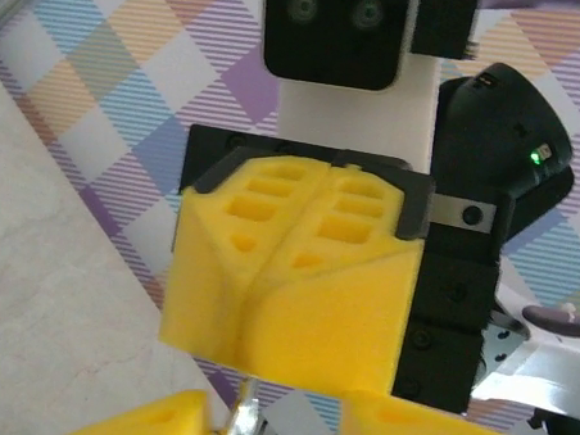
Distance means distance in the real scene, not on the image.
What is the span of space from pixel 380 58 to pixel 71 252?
1.817ft

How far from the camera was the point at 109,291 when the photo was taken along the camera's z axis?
622mm

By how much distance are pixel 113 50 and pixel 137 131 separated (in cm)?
12.7

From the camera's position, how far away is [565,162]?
0.704 feet

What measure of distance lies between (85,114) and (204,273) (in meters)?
0.77

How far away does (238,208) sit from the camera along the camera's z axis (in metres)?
0.10

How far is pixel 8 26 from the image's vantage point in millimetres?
770

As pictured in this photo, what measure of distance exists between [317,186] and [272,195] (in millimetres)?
10

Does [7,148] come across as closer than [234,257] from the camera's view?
No

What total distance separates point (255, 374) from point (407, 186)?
2.51 inches

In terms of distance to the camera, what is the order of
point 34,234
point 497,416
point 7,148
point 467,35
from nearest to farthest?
point 467,35
point 34,234
point 7,148
point 497,416

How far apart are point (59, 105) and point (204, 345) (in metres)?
0.80

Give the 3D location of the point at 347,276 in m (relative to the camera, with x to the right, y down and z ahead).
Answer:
(0.009, 0.010, 0.084)

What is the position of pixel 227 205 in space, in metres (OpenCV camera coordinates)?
(-0.013, -0.002, 0.102)

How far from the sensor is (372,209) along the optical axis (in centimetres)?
10.9

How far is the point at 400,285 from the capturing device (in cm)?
9.1

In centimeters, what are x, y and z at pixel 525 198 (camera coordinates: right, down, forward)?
(10.4, -0.8, 22.7)

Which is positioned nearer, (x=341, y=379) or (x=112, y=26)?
(x=341, y=379)

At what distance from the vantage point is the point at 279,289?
77mm

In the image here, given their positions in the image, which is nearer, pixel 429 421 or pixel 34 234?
pixel 429 421

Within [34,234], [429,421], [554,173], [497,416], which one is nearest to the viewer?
[429,421]

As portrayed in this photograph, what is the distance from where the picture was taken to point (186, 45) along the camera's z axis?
73.7 cm

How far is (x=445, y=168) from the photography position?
0.21 m
